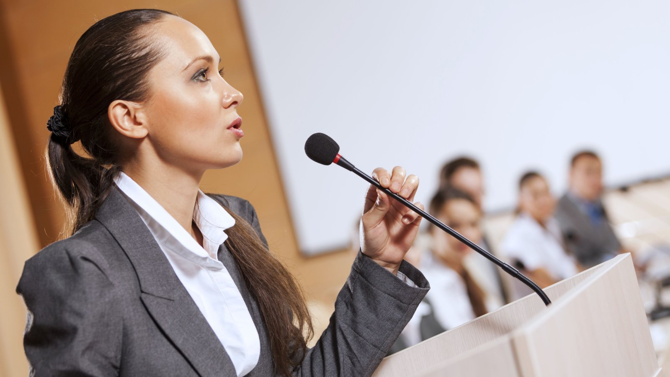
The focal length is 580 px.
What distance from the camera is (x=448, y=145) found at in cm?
355

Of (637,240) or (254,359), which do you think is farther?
(637,240)

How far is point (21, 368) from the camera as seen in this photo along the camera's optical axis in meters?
2.98

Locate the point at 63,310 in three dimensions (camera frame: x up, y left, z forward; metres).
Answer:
(-0.15, 0.33, 0.70)

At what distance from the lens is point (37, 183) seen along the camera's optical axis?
3.86 meters

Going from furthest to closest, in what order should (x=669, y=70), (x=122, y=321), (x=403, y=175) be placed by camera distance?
(x=669, y=70)
(x=403, y=175)
(x=122, y=321)

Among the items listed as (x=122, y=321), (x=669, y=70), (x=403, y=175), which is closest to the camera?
(x=122, y=321)

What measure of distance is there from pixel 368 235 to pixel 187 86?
376 millimetres

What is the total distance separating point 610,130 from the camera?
11.3 feet

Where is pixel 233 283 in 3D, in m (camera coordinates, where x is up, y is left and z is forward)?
(-0.15, 0.16, 0.92)

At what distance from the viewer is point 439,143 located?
3.55 m

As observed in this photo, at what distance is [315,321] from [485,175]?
5.58 feet

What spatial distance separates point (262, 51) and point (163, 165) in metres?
2.91

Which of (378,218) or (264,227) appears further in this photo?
(264,227)

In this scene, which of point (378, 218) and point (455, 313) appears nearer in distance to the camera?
point (378, 218)

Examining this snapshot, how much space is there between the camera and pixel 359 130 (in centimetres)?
363

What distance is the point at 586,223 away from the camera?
3.33 m

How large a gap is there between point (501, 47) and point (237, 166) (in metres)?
1.80

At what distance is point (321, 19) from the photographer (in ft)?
12.1

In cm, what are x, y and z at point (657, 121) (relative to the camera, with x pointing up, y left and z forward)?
(39, -188, 340)

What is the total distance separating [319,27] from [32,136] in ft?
6.67

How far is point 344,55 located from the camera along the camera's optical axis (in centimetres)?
368

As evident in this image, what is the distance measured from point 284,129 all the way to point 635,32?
7.14 ft
